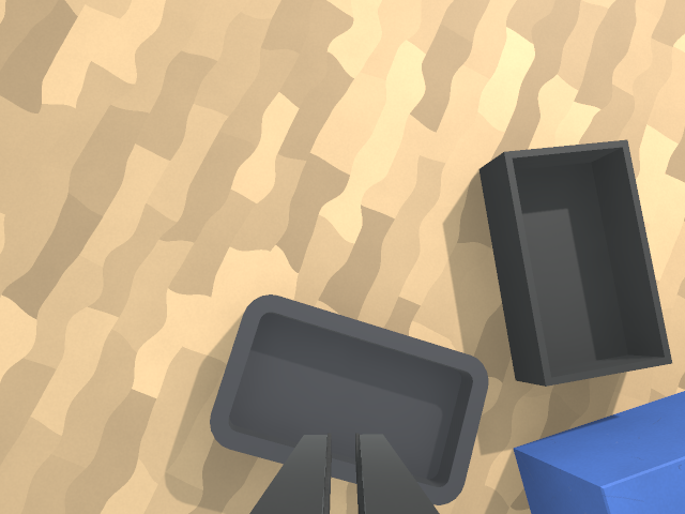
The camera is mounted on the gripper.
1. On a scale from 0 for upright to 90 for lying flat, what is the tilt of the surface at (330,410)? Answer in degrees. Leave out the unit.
90
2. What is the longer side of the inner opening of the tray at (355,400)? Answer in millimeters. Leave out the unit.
69
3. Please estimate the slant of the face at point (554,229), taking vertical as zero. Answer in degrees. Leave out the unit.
90
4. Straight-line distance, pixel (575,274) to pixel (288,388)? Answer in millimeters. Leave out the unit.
108
